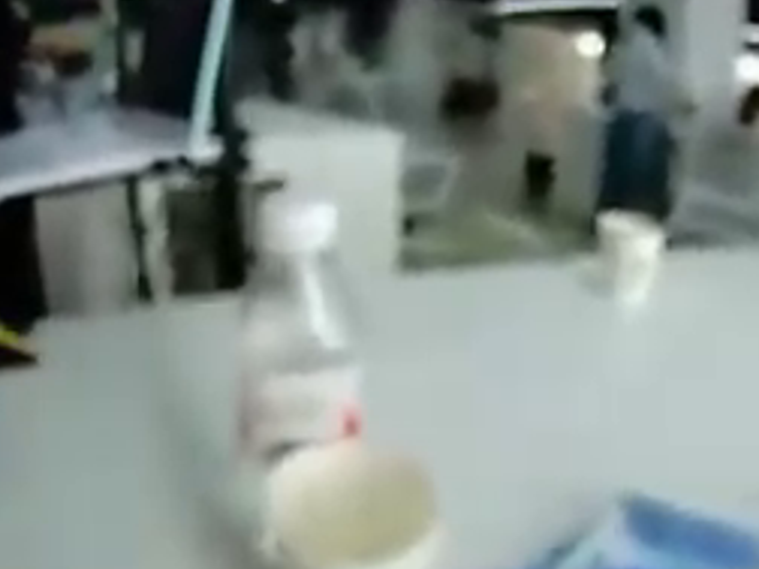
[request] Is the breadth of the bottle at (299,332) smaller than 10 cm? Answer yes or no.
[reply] yes
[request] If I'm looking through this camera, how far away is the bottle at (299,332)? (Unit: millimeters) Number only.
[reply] 256
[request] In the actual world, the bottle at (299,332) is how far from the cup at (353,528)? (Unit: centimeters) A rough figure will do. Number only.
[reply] 9
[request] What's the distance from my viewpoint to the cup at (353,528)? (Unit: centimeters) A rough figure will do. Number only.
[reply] 27
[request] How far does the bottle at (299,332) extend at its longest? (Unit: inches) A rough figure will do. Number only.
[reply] 4
